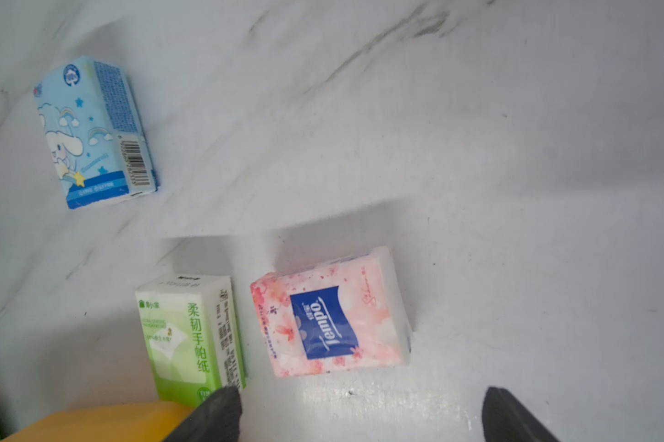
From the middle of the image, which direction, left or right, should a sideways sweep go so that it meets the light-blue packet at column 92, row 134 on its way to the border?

left

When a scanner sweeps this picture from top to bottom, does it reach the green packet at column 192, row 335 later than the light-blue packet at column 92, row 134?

yes

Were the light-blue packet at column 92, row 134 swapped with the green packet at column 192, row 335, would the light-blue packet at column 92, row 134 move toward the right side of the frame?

yes

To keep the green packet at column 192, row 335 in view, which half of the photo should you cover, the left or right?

right

